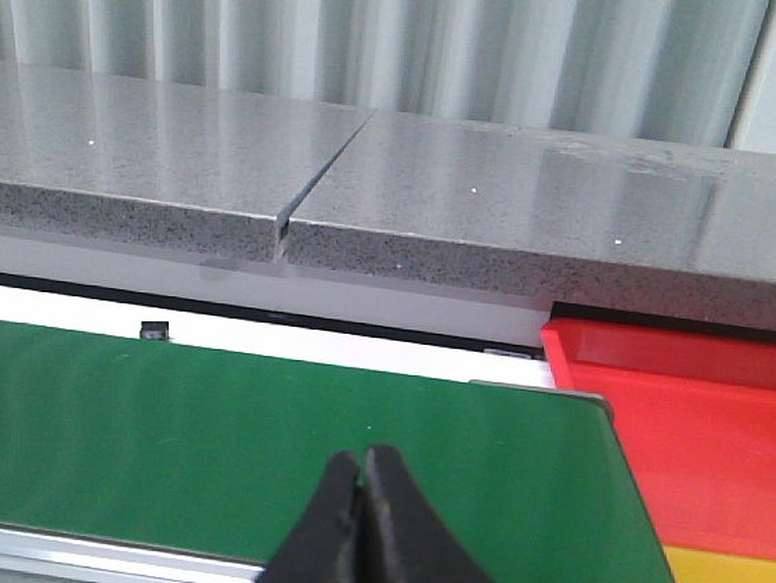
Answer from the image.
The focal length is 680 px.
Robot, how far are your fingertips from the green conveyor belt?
approximately 0.212 m
